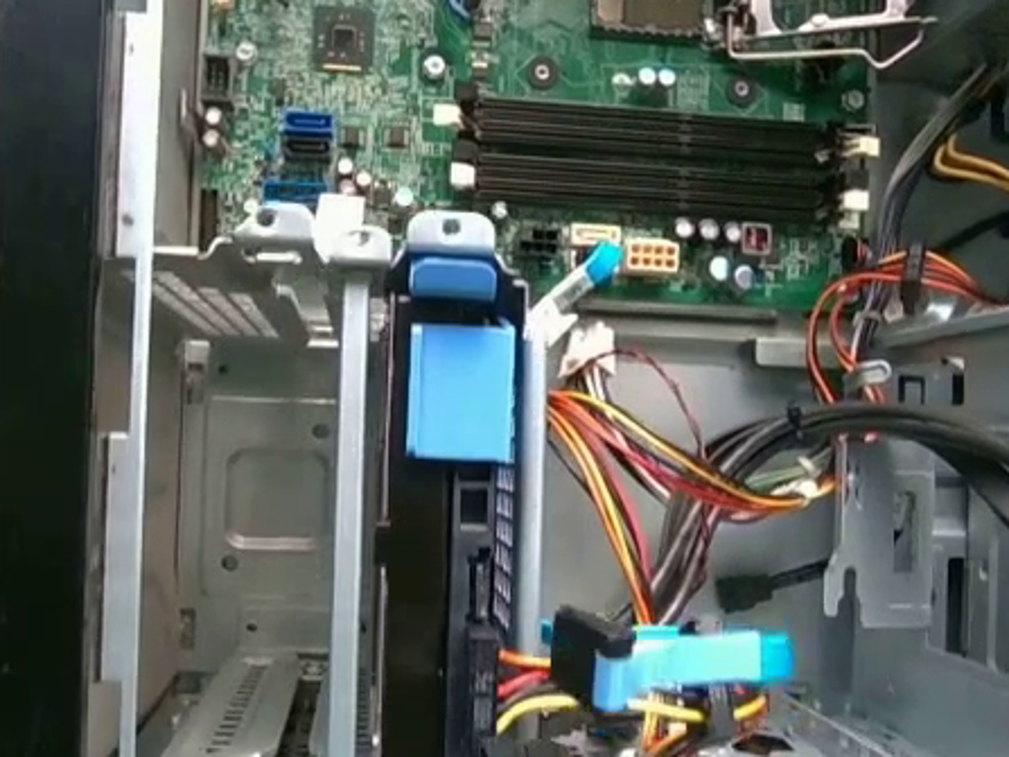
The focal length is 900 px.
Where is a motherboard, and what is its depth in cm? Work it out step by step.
Pixel: (497, 48)
Edges: (197, 94), (867, 94)
Apparent size = 867 − 197 = 670 px
Physical size ≈ 24.1 cm
Distance from the camera = focal length × physical size / apparent size = 900 × 24.1 / 670 = 32.4 cm
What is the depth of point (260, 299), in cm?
22.7
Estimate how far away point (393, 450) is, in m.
0.177
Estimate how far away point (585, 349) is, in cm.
31.9
